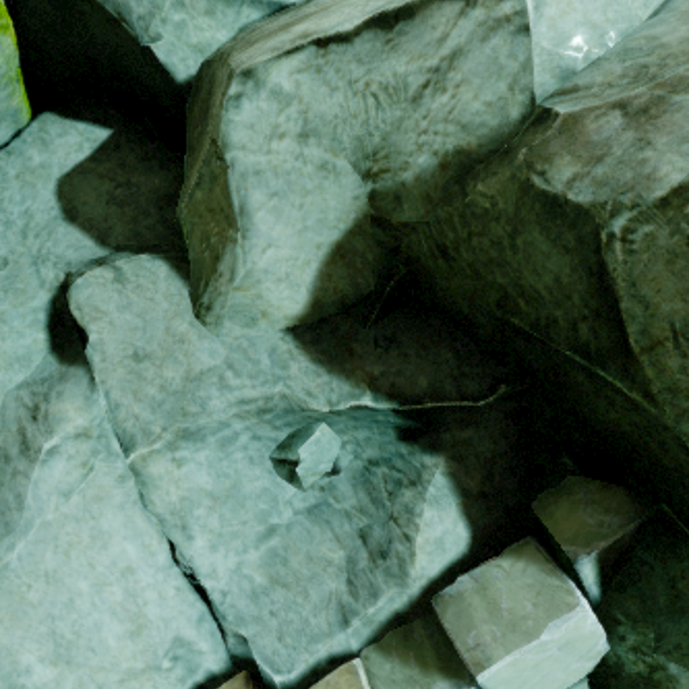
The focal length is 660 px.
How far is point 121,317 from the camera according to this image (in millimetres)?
3181

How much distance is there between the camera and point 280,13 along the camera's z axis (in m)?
3.39

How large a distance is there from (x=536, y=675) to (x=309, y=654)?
905 mm

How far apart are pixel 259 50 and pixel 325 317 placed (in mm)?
1152

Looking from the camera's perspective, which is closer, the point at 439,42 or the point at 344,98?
the point at 439,42

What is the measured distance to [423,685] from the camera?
2.60 m

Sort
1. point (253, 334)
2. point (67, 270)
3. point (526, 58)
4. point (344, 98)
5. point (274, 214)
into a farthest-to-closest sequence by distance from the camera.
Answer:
point (67, 270)
point (253, 334)
point (274, 214)
point (344, 98)
point (526, 58)

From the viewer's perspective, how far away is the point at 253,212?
2.76 meters

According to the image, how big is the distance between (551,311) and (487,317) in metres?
0.32

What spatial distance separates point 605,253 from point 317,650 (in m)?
1.97

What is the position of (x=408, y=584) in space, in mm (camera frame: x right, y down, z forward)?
(262, 952, 2747)

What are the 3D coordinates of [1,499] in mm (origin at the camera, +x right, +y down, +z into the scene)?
(-1540, 682, 3070)

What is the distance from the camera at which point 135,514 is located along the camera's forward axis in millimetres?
2982

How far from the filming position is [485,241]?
7.75 ft

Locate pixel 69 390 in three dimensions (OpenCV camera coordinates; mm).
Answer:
(-1287, 199, 3156)

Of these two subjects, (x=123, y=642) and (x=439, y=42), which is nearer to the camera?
(x=439, y=42)

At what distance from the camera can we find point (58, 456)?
9.81 ft

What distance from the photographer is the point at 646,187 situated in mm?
1810

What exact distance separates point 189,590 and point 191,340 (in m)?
1.11

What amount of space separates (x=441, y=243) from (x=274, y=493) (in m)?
1.36

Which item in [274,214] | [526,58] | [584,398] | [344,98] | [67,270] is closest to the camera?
[526,58]

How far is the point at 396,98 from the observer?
242cm
